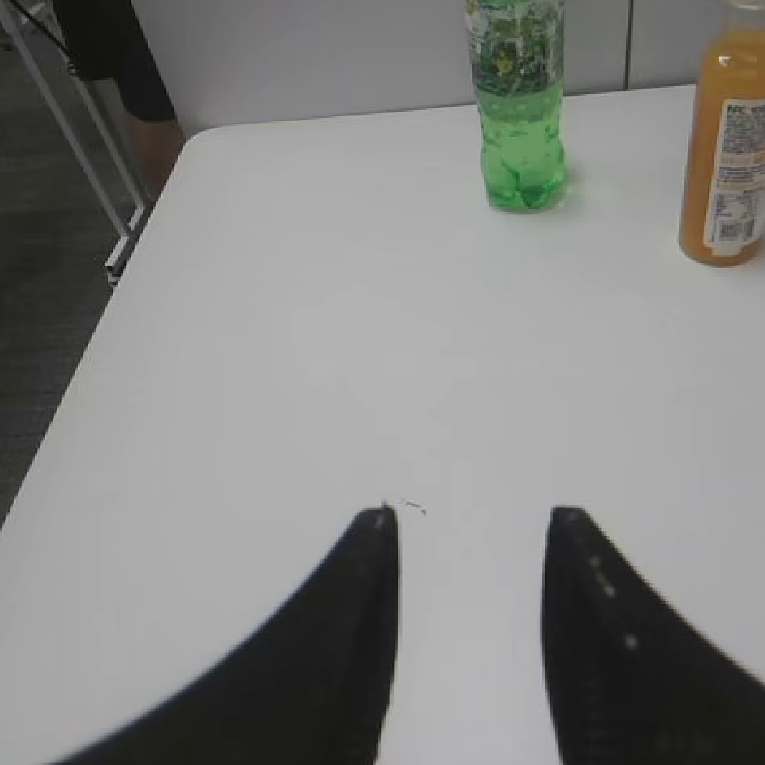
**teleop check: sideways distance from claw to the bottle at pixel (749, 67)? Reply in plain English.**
Roughly 148 millimetres to the right for the bottle at pixel (749, 67).

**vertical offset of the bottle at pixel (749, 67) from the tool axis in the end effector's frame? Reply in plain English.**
Jog 71 millimetres up.

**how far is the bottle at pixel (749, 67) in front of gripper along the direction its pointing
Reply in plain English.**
336 millimetres in the pointing direction.

